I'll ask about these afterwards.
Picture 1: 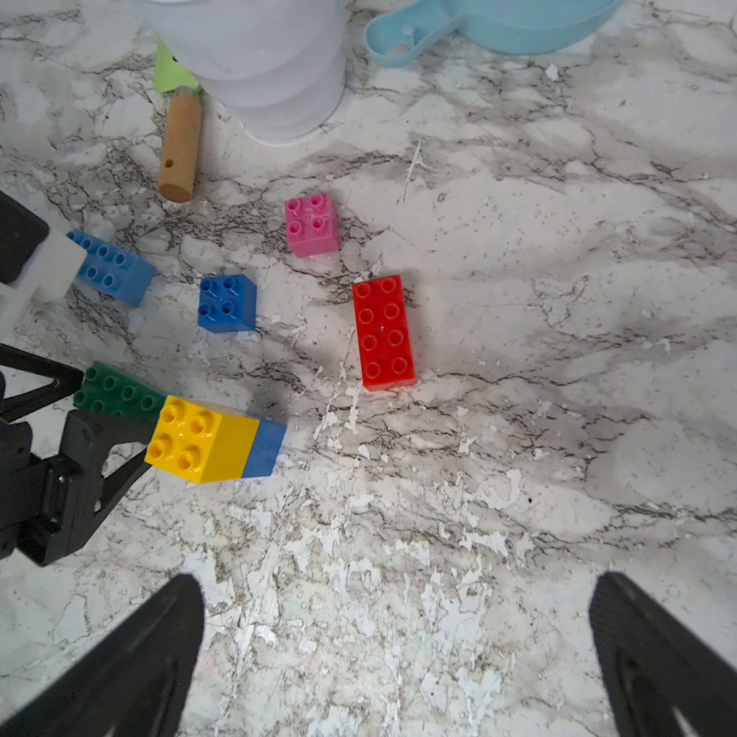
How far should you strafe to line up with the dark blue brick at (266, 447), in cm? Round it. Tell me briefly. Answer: Around 7 cm left.
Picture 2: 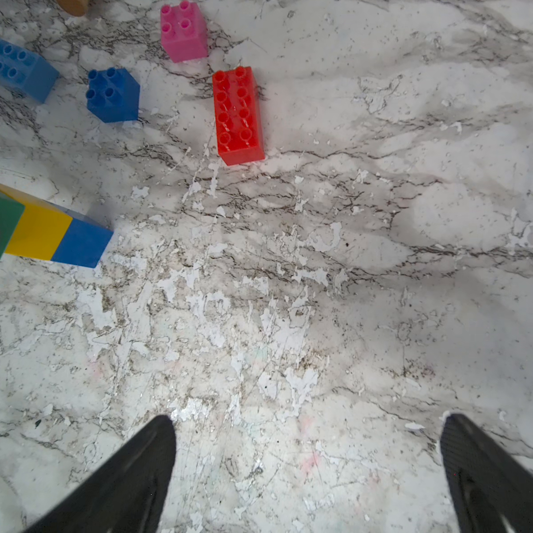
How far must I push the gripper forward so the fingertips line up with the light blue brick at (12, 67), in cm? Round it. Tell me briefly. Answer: Approximately 23 cm.
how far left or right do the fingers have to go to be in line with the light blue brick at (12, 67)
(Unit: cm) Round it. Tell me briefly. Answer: 24 cm left, approximately.
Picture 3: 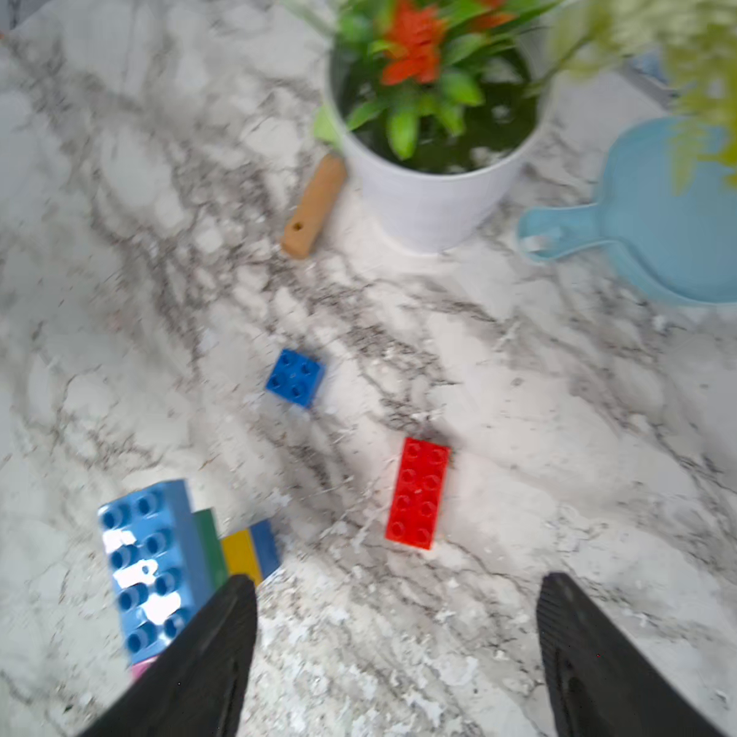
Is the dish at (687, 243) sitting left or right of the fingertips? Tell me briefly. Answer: Right!
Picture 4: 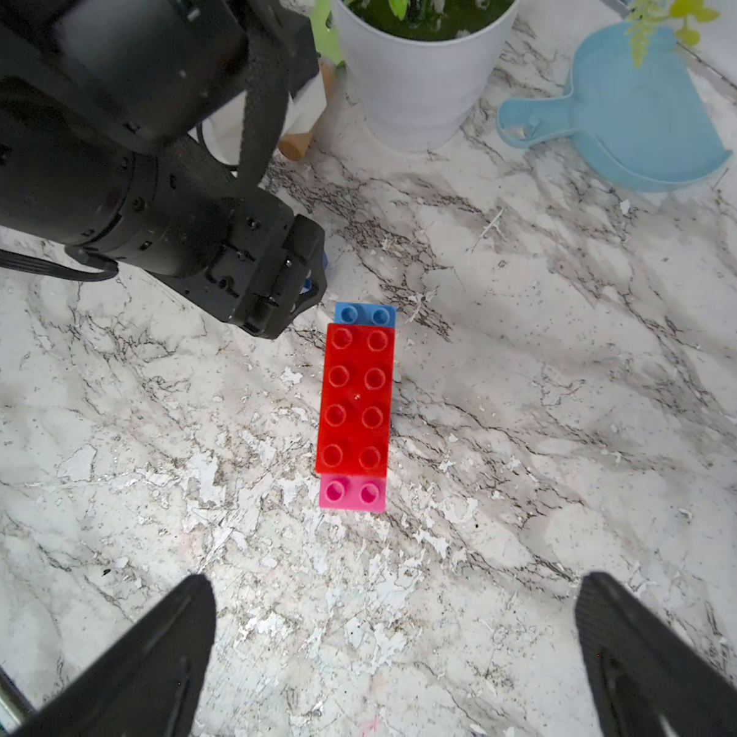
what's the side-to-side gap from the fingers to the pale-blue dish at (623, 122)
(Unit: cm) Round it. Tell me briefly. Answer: For the pale-blue dish at (623, 122): 20 cm right.
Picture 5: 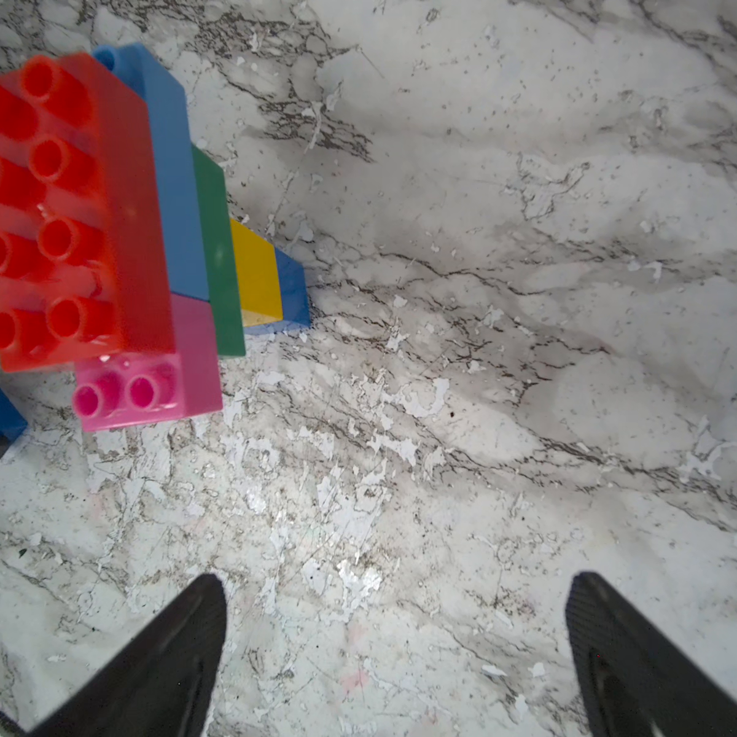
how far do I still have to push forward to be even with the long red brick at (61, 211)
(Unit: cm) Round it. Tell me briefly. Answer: Still 3 cm.
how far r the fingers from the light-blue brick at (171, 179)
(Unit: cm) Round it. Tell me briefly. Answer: approx 12 cm
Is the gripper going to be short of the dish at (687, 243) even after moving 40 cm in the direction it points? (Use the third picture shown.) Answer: no
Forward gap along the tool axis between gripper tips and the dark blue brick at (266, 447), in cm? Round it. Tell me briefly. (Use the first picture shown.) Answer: 14 cm in the pointing direction.
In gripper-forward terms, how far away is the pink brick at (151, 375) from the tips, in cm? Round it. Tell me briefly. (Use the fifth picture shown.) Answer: Approximately 3 cm.
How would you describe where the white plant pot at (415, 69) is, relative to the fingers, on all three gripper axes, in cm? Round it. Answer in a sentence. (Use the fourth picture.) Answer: Move 2 cm right, 13 cm up and 24 cm forward.
